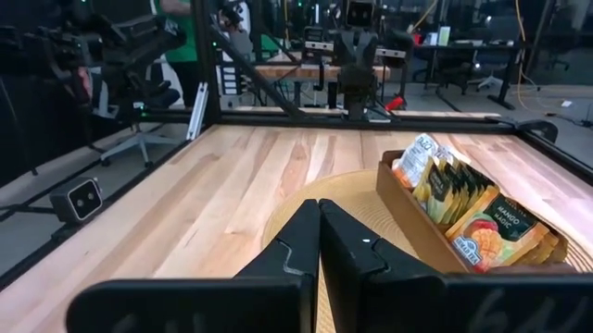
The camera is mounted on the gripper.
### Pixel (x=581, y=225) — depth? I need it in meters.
0.38 metres

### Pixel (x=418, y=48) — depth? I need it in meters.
3.98 metres

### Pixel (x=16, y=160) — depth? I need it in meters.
2.27 metres

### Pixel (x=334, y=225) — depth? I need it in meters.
0.08 metres

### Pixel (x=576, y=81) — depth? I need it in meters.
4.39 metres

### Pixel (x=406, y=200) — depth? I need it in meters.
0.36 metres

